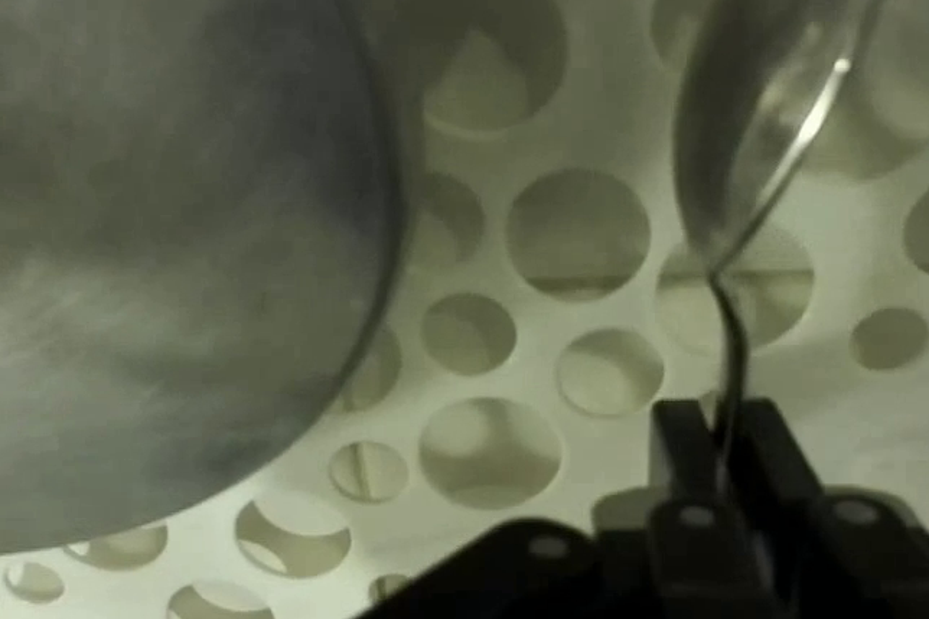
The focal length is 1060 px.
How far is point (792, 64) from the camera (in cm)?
14.0
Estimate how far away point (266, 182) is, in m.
0.12
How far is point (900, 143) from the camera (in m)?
0.15
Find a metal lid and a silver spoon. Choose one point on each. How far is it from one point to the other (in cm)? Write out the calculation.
Metal lid: pixel (33, 246), depth ≈ 12.3 cm
Silver spoon: pixel (794, 51), depth ≈ 14.0 cm
Difference across the image ≈ 9.6 cm
Depth difference = 14.0 − 12.3 = 1.7 cm
Straight-line distance = √(difference across the image² + depth difference²) = √(9.6² + 1.7²) = 9.7 cm
